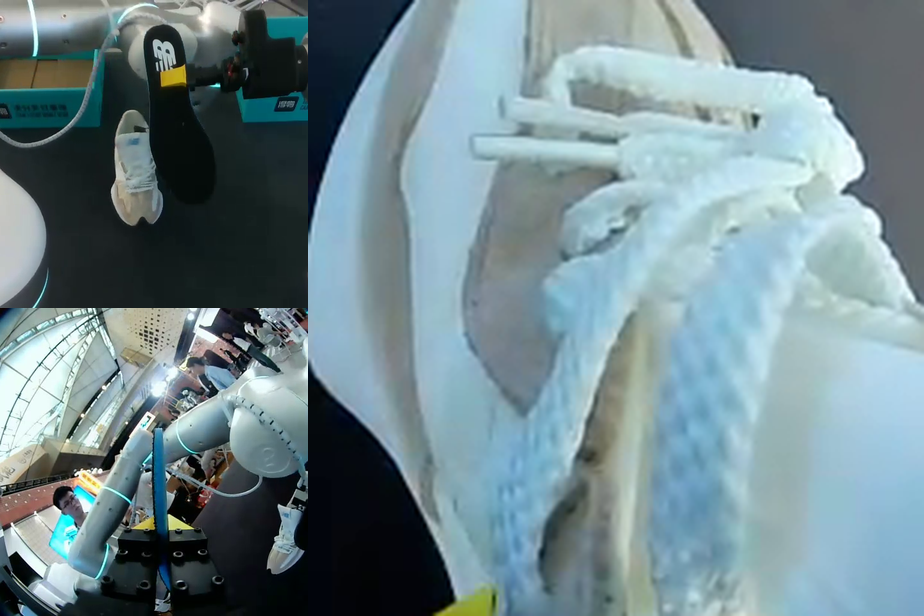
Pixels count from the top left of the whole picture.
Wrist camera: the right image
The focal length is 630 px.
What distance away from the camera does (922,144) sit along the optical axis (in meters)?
0.430

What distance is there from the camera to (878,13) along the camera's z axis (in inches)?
17.41

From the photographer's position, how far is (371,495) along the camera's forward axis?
171 millimetres

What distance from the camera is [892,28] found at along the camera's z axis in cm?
45.4

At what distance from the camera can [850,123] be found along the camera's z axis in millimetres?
366

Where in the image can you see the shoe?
(550, 272)

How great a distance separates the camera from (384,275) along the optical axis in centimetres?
10.1
